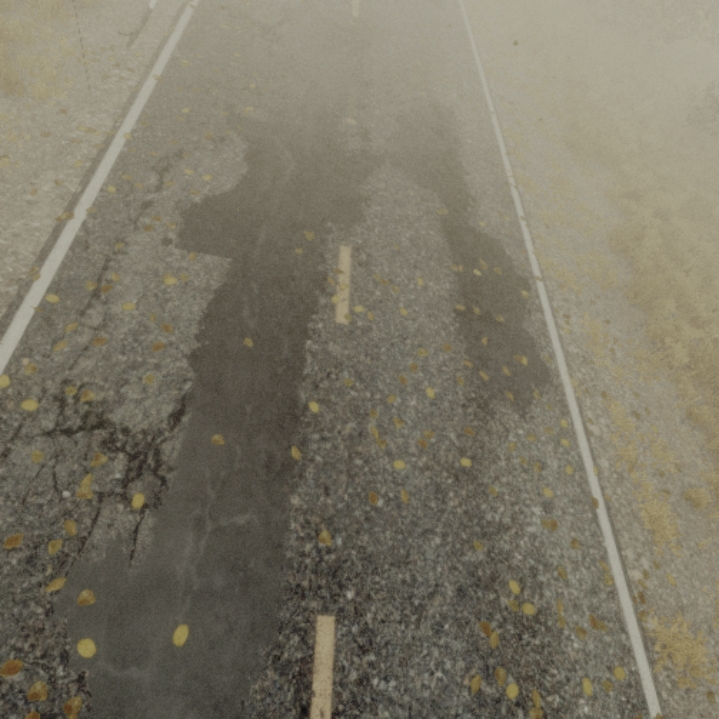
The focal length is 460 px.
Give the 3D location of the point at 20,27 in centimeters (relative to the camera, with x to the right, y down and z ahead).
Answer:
(-598, -584, 798)

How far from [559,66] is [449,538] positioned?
14.0 m

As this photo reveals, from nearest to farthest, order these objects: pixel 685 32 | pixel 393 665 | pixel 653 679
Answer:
pixel 393 665, pixel 653 679, pixel 685 32

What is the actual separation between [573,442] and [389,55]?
10.0 meters

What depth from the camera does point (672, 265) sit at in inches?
387

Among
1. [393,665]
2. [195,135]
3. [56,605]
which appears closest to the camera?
[56,605]

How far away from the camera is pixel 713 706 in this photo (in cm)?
522

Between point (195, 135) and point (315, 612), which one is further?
point (195, 135)

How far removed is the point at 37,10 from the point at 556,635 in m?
12.8

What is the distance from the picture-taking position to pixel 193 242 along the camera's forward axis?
6.27m

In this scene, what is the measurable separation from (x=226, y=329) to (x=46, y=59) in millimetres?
6222

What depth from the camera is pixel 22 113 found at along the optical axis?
695 cm

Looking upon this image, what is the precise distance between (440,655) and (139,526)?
3118 millimetres

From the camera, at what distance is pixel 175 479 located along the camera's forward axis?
14.9 ft

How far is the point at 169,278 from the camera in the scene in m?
5.82

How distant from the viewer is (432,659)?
436cm

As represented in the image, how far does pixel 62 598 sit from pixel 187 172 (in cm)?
582

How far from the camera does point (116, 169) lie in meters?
6.67

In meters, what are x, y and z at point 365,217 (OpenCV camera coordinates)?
(0.09, -2.34, 7.56)

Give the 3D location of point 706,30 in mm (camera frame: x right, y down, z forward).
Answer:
(11668, -11055, 15576)

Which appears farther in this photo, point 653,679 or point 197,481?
point 653,679

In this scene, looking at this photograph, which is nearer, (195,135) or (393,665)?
(393,665)

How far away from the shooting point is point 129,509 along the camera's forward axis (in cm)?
429
